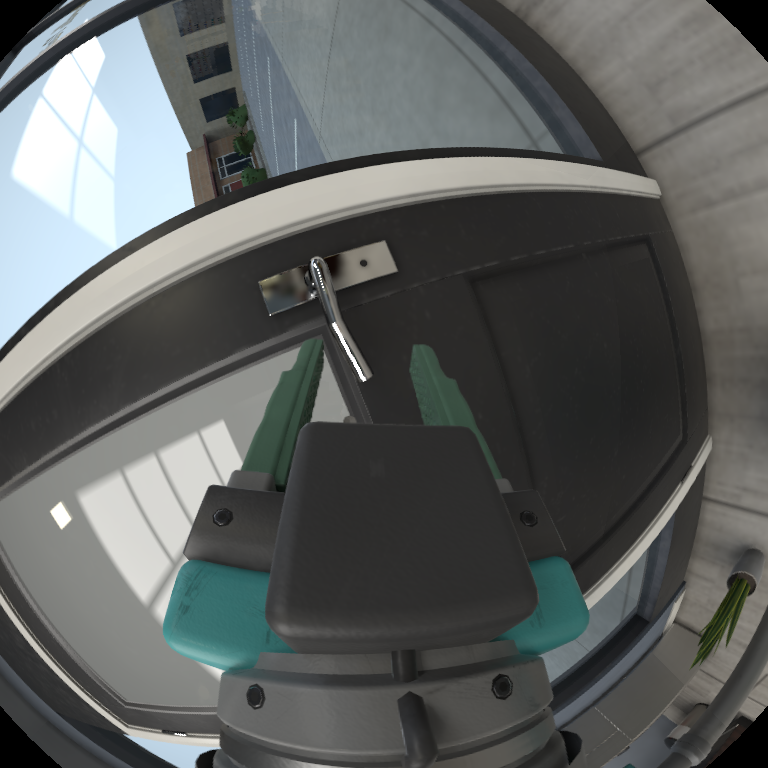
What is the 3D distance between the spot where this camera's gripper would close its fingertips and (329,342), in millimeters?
162

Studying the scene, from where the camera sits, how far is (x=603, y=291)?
1.366 feet

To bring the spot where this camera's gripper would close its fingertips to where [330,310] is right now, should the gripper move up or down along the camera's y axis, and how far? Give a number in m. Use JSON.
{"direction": "up", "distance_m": 0.046}

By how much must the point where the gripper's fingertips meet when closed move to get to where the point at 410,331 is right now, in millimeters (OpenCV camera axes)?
(39, -42, 164)

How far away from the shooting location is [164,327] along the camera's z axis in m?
0.268

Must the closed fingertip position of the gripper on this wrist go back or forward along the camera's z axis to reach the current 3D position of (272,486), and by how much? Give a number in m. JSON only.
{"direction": "back", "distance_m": 0.095}

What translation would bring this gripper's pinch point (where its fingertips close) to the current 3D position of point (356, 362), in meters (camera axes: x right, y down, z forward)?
(-0.014, -0.002, 0.089)

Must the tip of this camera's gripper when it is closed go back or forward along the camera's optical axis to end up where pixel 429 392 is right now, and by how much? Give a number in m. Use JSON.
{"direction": "back", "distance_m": 0.042}

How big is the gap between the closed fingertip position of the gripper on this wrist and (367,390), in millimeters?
157

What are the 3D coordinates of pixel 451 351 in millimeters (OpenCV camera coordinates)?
(78, -38, 344)

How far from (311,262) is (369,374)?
0.113 metres

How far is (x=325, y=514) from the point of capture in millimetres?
34

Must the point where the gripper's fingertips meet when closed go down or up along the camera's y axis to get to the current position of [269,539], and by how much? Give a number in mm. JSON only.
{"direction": "down", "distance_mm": 46}

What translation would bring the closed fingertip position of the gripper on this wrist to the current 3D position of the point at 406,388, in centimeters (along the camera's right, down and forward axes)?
(3.4, 2.1, 16.5)

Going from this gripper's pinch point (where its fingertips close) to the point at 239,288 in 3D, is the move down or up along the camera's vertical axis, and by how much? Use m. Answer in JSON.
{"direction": "up", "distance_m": 0.086}

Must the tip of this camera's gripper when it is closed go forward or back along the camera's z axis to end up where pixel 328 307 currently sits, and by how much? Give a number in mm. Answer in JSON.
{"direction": "forward", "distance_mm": 80}

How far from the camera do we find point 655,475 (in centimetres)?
49.6

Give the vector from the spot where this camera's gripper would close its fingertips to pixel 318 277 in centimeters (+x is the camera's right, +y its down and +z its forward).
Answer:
(-4.7, -7.6, 7.7)
